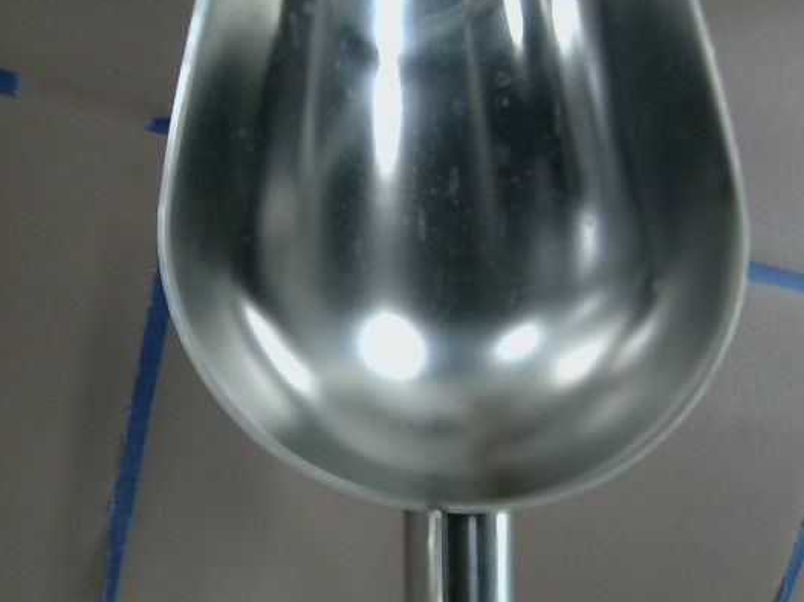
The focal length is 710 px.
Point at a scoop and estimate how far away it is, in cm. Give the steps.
Location: (454, 245)
Edge pixels: (193, 359), (719, 359)
Size in the image = 719 - 193 = 526 px
Actual size ≈ 10.8 cm
Depth = focal length * actual size / size in the image = 710 * 10.8 / 526 = 14.6 cm
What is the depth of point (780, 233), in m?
0.390
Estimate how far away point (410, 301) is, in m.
0.160
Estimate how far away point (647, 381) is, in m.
0.147
